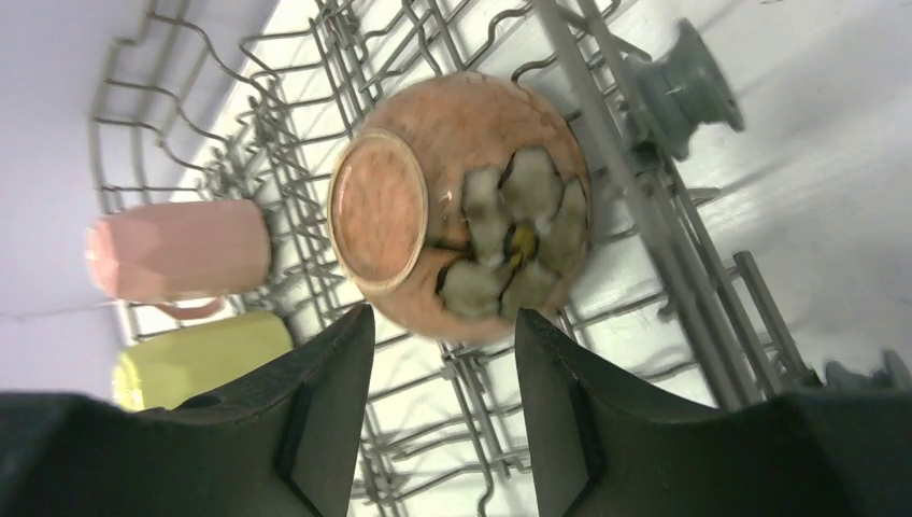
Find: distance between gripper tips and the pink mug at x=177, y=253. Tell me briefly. My estimate: 0.283 m.
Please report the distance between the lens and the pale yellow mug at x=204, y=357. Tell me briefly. Somewhere near 0.341 m.
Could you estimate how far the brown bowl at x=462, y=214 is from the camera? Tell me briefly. Its depth is about 0.177 m.
